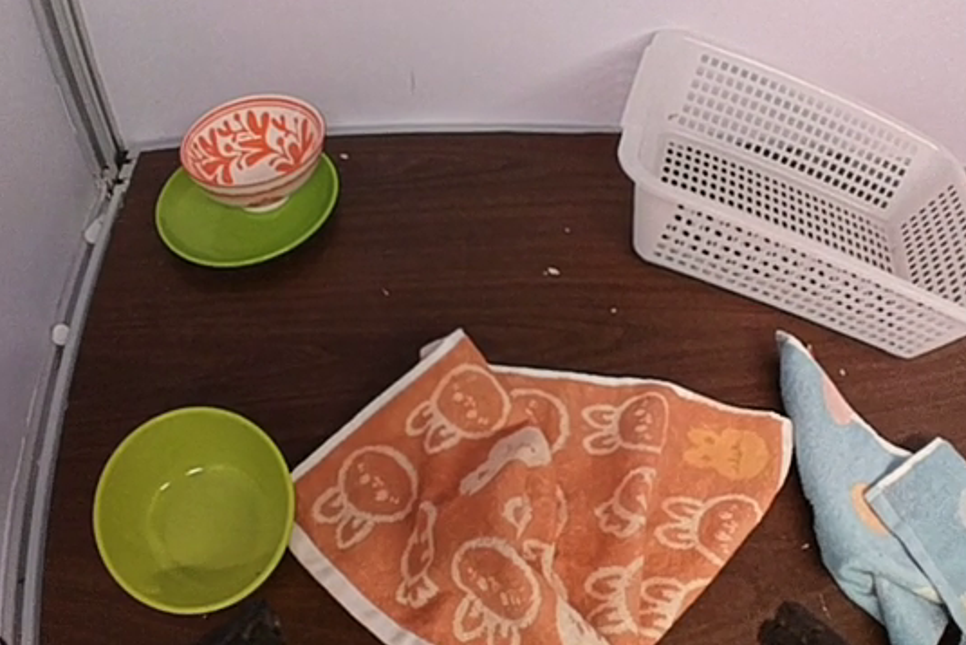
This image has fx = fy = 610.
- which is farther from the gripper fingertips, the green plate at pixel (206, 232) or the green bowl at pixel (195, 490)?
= green plate
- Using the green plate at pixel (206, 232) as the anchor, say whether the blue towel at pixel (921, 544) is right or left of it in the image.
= right
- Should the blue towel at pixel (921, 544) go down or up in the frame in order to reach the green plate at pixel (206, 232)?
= up
